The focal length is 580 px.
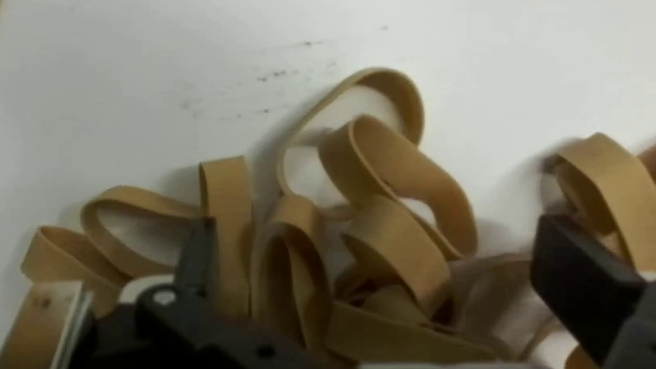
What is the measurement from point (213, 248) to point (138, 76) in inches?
2.61

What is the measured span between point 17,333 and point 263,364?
4.4cm

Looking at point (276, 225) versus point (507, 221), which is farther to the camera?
point (507, 221)

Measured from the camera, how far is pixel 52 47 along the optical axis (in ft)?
0.54

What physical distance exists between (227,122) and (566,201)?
10.3cm

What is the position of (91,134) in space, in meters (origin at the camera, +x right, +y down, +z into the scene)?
(-0.072, -0.015, 0.172)

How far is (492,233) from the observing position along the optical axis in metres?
0.19

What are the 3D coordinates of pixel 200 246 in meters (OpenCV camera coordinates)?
(-0.030, 0.015, 0.135)

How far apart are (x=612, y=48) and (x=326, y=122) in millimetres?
85

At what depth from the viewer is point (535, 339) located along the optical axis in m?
0.18

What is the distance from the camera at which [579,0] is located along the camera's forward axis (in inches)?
6.83

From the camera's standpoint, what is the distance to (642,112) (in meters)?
0.18

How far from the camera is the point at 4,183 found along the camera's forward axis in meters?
0.17

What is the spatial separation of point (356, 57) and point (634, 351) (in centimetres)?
10.5

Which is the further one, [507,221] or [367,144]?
[507,221]

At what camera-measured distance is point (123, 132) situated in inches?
6.78

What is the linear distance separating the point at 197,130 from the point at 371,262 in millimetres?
65

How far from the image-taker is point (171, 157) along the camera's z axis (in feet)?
0.57

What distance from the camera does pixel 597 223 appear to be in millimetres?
168

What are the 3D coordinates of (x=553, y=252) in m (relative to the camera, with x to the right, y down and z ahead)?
(0.059, 0.018, 0.161)
